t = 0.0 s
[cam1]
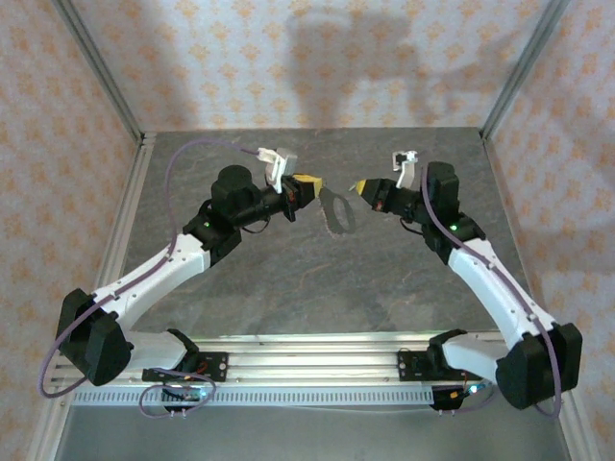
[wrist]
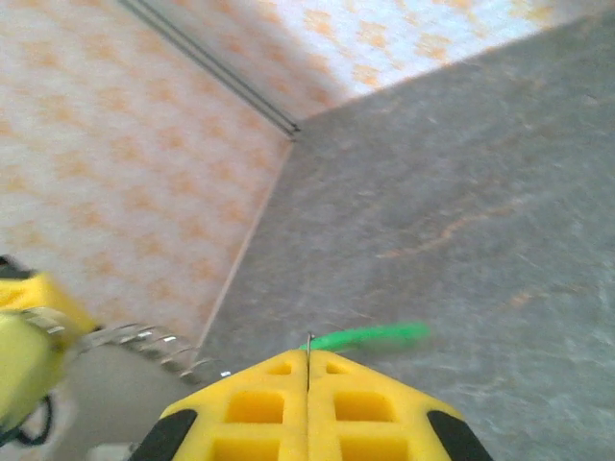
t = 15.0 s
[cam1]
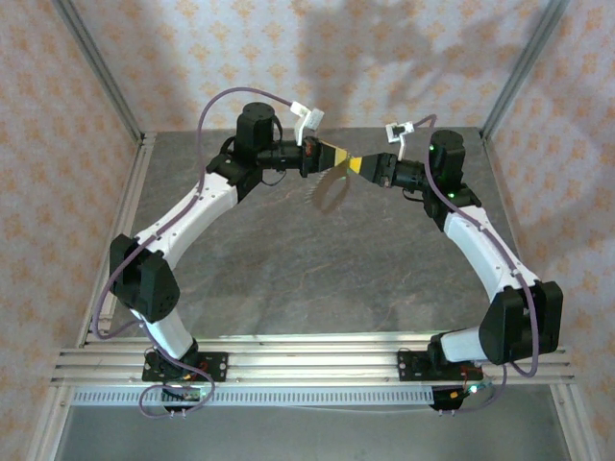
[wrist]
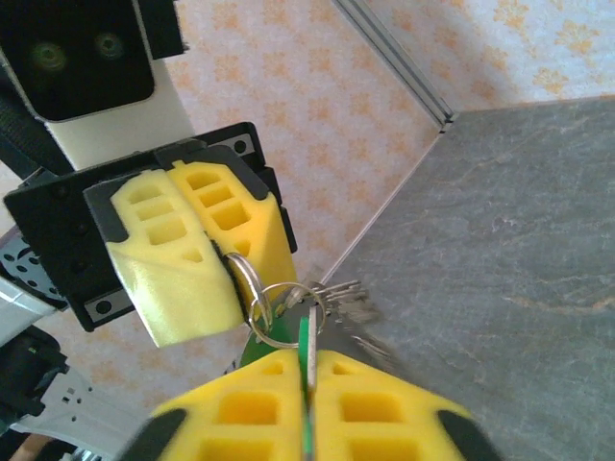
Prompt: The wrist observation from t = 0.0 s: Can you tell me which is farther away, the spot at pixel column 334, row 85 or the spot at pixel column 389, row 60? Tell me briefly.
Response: The spot at pixel column 334, row 85 sits farther back.

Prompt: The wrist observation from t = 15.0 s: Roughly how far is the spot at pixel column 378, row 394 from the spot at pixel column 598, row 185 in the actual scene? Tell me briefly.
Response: Around 50.2 centimetres.

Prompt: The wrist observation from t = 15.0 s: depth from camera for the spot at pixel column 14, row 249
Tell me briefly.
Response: About 23.1 centimetres from the camera.

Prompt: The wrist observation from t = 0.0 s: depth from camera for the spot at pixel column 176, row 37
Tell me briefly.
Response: Its depth is about 75.1 centimetres.

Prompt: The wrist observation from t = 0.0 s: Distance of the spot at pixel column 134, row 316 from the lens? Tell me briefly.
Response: I'd estimate 74.3 centimetres.

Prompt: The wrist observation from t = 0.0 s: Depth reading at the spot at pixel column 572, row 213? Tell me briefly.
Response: About 33.6 centimetres.

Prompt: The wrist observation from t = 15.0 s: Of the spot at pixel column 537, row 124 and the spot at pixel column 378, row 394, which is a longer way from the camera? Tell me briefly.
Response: The spot at pixel column 537, row 124 sits farther back.

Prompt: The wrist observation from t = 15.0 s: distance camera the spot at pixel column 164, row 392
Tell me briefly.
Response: It's 83.2 centimetres away.

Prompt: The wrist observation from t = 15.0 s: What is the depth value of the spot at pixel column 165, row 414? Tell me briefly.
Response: Approximately 6.3 centimetres.

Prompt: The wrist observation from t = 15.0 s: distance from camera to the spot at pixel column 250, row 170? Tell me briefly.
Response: The depth is 13.4 centimetres.

